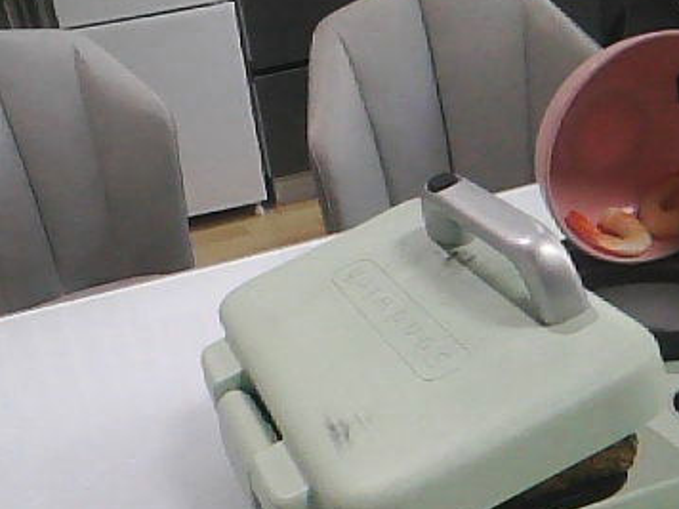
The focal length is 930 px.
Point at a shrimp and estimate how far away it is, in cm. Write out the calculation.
Position in the image: (617, 233)
Edge pixels: (571, 231), (649, 231)
Size in the image = 649 - 571 = 78 px
Physical size ~ 5.0 cm
Distance = focal length * physical size / size in the image = 930 * 5.0 / 78 = 59.6 cm
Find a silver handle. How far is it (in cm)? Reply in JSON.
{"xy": [460, 210], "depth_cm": 48.0}
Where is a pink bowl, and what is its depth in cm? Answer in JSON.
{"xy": [617, 132], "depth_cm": 58.1}
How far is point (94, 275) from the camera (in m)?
1.759
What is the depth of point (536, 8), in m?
1.377
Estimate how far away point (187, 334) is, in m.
0.791
